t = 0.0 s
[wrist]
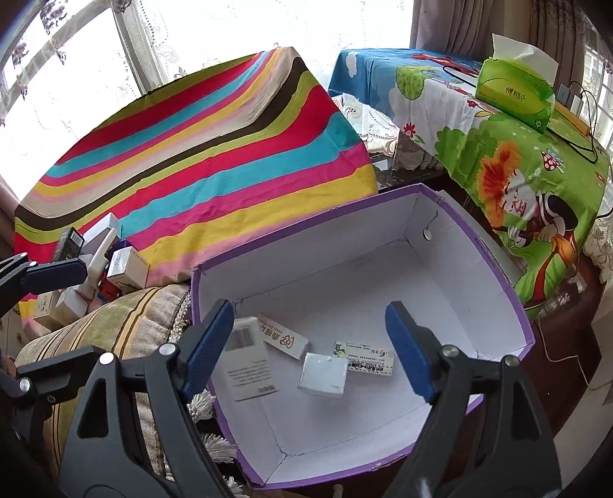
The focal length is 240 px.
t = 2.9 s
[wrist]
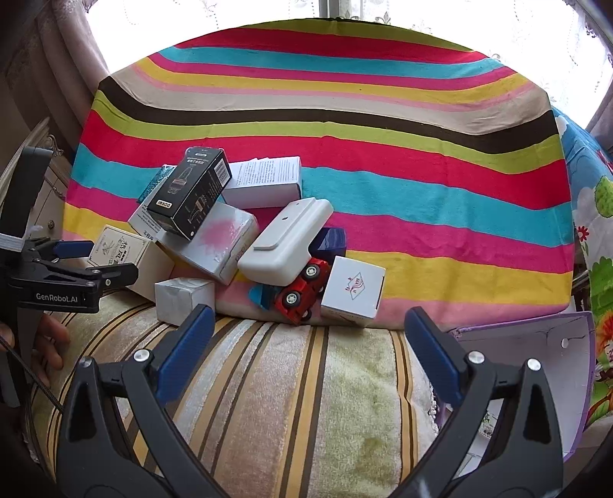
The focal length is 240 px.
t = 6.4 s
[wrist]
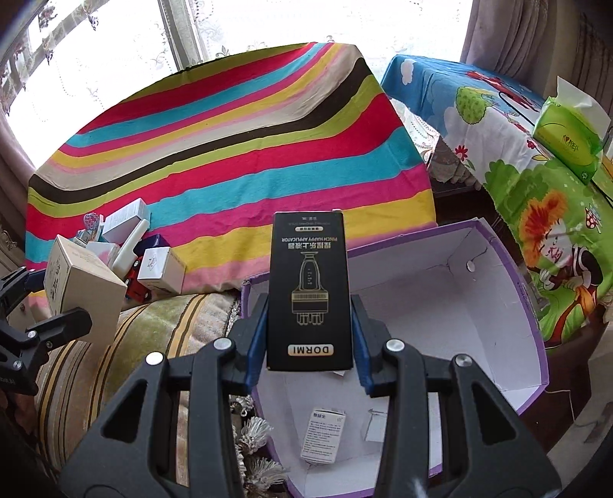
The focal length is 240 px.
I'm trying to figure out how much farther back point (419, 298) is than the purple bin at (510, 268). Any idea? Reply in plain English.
In this image, point (419, 298) is behind the purple bin at (510, 268) by roughly 10.5 cm.
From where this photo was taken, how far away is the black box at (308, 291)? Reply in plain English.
From the viewpoint of this photo, the black box at (308, 291) is 10.8 cm away.
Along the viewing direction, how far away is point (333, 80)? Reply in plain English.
Point (333, 80) lies at roughly 38.0 cm from the camera.
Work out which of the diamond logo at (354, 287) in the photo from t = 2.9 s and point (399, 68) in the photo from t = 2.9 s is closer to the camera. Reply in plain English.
Of the two, the diamond logo at (354, 287) in the photo from t = 2.9 s and point (399, 68) in the photo from t = 2.9 s, the one nearest the camera is the diamond logo at (354, 287) in the photo from t = 2.9 s.
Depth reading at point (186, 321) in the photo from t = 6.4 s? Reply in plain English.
Measured from the camera, point (186, 321) in the photo from t = 6.4 s is 18.6 cm away.
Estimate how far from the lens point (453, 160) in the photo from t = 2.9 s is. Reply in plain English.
Point (453, 160) in the photo from t = 2.9 s appears at a camera distance of 28.9 cm.
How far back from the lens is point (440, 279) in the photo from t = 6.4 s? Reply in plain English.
The camera is separated from point (440, 279) in the photo from t = 6.4 s by 32.6 cm.
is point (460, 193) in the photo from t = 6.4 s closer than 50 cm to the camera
No
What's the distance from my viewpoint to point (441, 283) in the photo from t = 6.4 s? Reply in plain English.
The estimated depth of point (441, 283) in the photo from t = 6.4 s from the camera is 32.2 cm.
